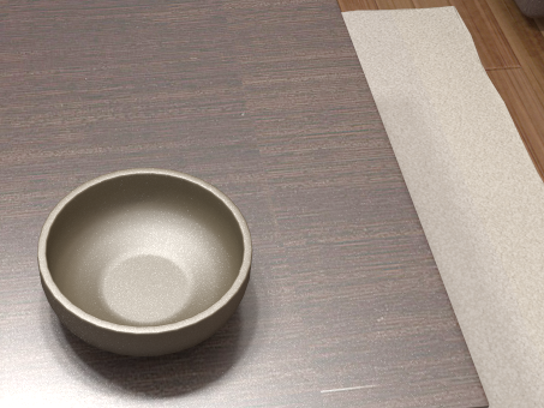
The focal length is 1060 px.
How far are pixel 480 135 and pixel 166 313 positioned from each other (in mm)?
1188

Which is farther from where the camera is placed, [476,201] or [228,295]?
[476,201]

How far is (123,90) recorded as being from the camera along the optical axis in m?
1.36

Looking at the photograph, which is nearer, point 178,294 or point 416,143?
point 178,294

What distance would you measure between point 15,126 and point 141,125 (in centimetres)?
16

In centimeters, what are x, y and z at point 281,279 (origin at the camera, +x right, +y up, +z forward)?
(1, -8, 117)

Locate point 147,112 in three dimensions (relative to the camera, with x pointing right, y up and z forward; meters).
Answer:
(-0.16, 0.12, 1.33)

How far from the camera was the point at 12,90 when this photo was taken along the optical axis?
134cm

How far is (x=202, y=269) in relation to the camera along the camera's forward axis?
3.78ft

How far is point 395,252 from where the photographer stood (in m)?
1.21

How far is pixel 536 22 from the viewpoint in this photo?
243cm

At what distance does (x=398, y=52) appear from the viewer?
2.31 metres

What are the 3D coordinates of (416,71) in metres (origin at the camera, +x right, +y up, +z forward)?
(0.31, 0.28, 2.27)

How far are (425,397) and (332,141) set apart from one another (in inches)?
14.5

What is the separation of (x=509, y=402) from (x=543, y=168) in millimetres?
559

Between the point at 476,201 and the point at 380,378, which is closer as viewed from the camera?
the point at 380,378

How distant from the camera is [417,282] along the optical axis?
3.88 feet

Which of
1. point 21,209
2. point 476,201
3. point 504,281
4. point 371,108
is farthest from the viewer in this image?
point 476,201

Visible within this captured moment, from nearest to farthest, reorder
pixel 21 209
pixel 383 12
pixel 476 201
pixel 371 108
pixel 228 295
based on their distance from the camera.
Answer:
1. pixel 228 295
2. pixel 21 209
3. pixel 371 108
4. pixel 476 201
5. pixel 383 12

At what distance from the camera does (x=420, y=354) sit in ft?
3.68

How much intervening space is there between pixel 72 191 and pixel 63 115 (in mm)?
221

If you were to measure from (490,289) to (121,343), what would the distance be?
101cm

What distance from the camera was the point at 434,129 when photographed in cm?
216
